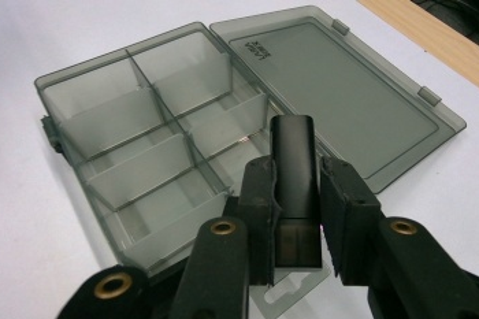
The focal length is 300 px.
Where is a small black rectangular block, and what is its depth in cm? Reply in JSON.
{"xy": [296, 180], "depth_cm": 9.2}
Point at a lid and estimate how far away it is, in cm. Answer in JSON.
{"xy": [331, 88], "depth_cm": 26.8}
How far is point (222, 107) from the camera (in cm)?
25.3
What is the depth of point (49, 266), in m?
0.181
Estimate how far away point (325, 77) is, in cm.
27.4
